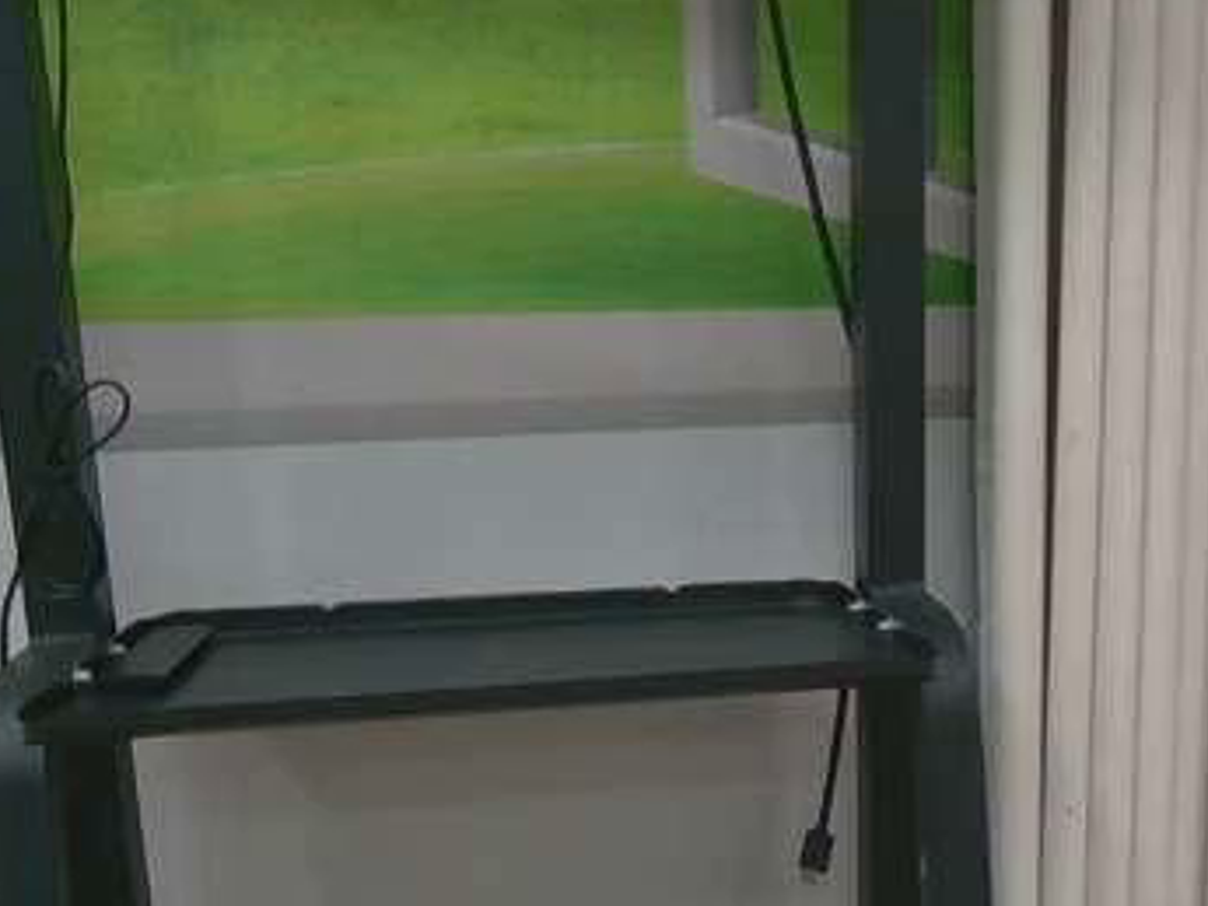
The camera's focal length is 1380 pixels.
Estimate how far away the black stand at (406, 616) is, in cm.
84.5
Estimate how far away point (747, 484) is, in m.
1.037
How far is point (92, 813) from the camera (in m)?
0.843
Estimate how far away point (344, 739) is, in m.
1.004
